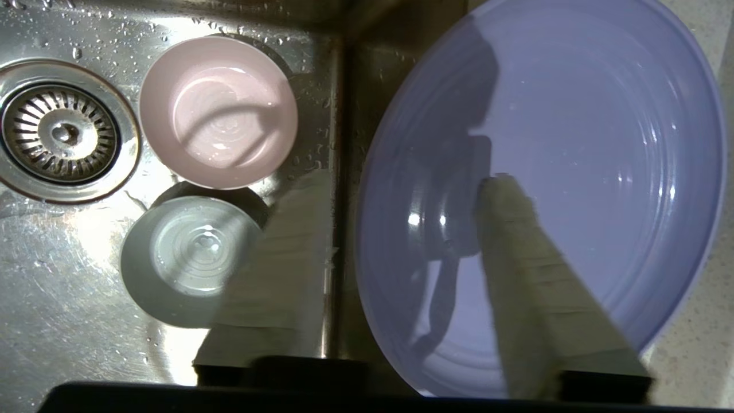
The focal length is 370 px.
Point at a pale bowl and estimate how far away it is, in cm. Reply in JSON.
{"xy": [190, 257], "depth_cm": 35.2}
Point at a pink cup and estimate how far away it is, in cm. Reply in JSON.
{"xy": [217, 112], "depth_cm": 32.8}
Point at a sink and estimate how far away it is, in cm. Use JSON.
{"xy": [58, 322], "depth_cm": 34.2}
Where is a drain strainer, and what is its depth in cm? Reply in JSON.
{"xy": [59, 132], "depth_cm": 32.1}
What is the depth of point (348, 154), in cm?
36.7
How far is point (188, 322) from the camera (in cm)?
34.8
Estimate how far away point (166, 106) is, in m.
0.32
